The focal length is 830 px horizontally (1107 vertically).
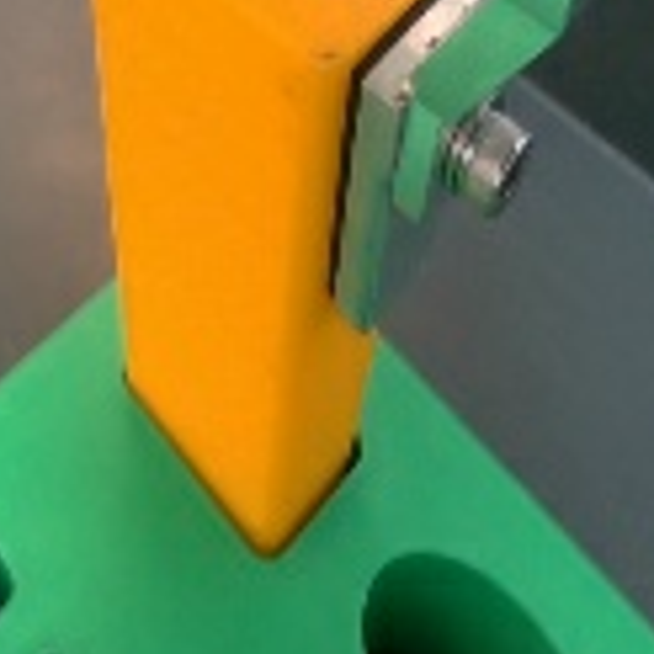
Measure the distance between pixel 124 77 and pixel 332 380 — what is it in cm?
5.7

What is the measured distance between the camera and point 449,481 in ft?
0.64

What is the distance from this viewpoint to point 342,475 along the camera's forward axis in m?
0.19

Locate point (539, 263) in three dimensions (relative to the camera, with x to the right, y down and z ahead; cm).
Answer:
(7.3, -1.7, 30.2)

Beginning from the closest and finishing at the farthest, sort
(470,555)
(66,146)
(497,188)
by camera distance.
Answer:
1. (497,188)
2. (470,555)
3. (66,146)

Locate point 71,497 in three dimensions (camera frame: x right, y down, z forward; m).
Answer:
(-0.056, 0.028, 0.177)

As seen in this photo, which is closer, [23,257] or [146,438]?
[146,438]

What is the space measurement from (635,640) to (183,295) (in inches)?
4.30

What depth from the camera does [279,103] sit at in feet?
0.37

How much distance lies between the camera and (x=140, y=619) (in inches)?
6.55

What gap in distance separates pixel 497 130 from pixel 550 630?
0.329 feet

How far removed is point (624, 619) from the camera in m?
0.18

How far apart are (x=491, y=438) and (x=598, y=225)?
0.09m

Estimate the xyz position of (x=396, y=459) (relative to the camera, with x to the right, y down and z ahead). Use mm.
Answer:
(15, 23, 195)

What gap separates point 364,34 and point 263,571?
0.317 ft

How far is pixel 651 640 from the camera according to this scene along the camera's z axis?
0.18 metres

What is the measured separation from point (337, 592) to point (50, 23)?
22.6 cm

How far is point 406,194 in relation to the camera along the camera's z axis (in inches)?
4.53

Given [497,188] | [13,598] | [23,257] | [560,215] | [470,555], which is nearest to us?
[497,188]

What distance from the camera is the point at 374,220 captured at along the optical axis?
0.397 feet

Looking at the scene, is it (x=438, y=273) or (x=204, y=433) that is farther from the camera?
(x=438, y=273)

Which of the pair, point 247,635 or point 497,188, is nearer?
point 497,188

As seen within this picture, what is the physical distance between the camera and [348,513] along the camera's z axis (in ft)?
0.61
